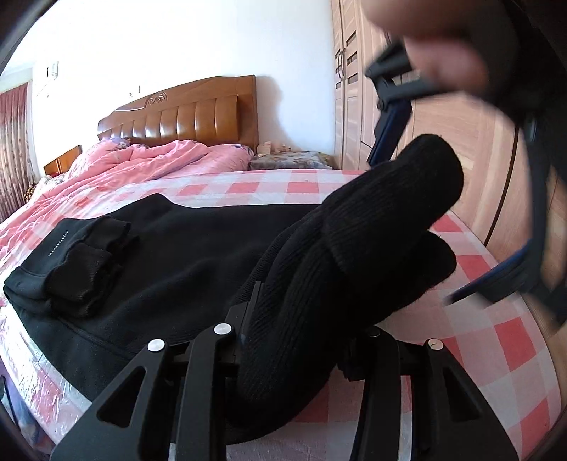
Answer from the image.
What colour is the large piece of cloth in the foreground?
Black
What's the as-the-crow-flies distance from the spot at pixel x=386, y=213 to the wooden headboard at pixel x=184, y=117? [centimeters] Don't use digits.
one hundred eighty-eight centimetres
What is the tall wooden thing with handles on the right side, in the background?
It is a wooden wardrobe or cupboard.
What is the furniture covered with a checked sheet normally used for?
Sleeping on
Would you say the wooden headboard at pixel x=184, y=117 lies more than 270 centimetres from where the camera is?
no
